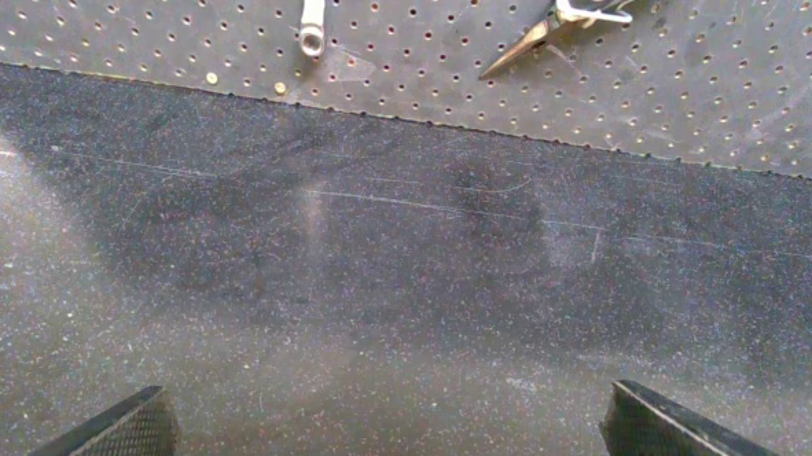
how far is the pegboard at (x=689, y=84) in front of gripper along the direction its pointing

The pegboard at (x=689, y=84): 28.2 centimetres.

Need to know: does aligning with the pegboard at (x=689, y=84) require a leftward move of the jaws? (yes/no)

no

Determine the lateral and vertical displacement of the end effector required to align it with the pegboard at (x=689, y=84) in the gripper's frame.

It's 20.6 centimetres to the right and 3.8 centimetres up.

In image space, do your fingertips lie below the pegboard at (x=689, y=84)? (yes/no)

Yes.

